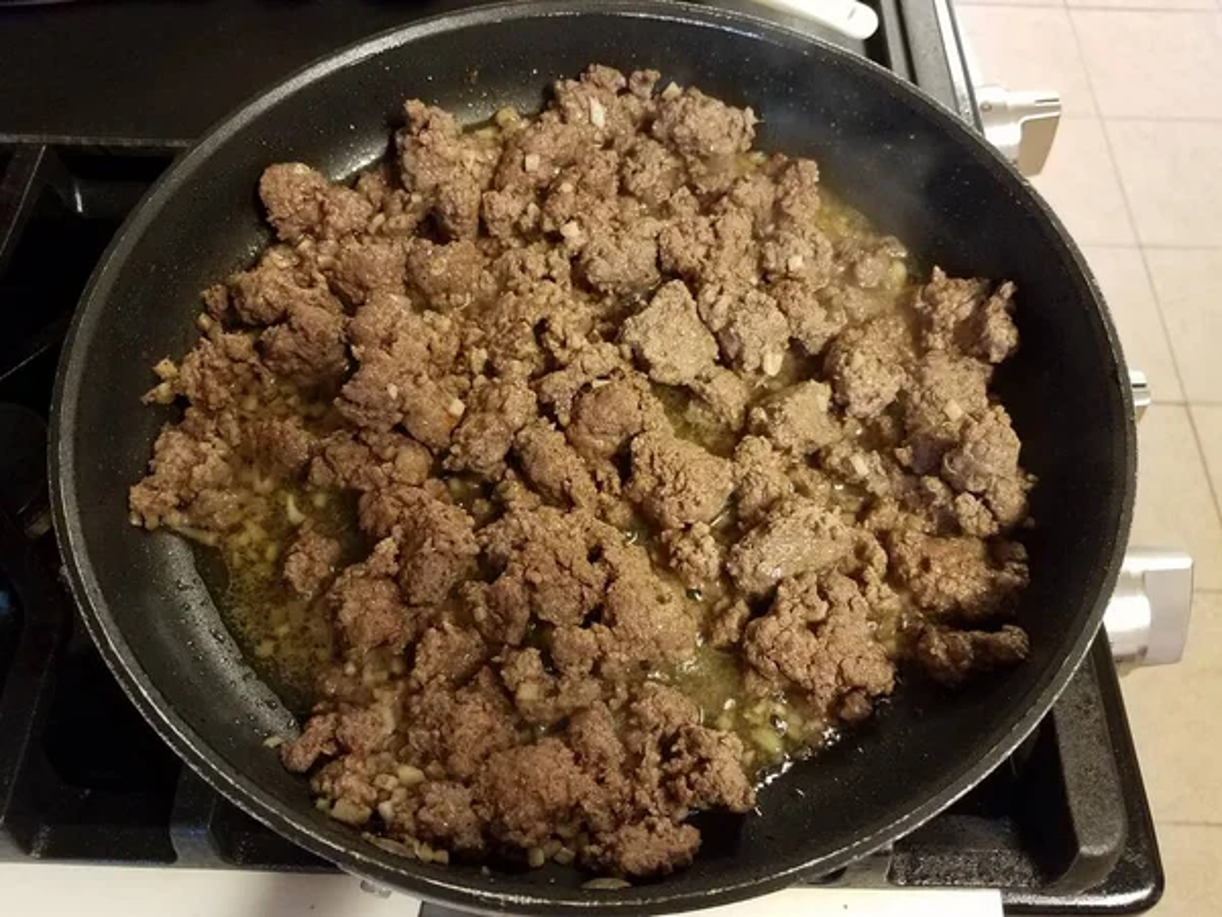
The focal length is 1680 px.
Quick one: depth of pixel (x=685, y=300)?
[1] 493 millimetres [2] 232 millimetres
1
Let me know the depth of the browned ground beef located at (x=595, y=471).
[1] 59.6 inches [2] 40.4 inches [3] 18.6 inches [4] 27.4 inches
3
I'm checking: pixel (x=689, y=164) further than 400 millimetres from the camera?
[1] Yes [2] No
1
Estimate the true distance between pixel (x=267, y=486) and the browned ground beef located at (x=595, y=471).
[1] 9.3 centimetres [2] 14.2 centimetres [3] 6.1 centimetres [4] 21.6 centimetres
1
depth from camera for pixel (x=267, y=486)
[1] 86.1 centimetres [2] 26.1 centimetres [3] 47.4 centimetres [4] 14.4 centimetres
3
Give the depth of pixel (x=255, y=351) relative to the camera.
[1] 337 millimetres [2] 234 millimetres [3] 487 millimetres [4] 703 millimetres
3
